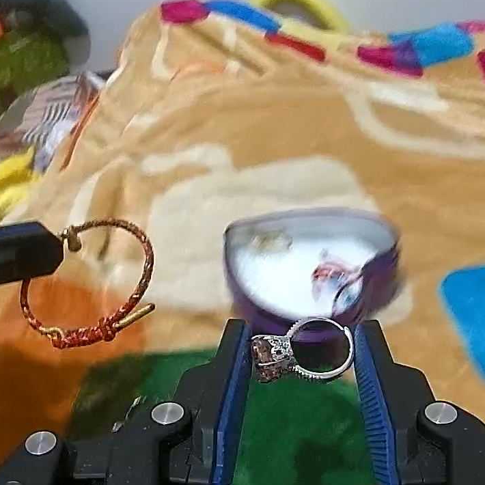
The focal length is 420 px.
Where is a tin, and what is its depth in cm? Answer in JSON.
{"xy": [311, 267], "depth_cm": 23.5}
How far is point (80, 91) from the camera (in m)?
0.957
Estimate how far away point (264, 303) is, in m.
0.192
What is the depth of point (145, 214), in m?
0.309
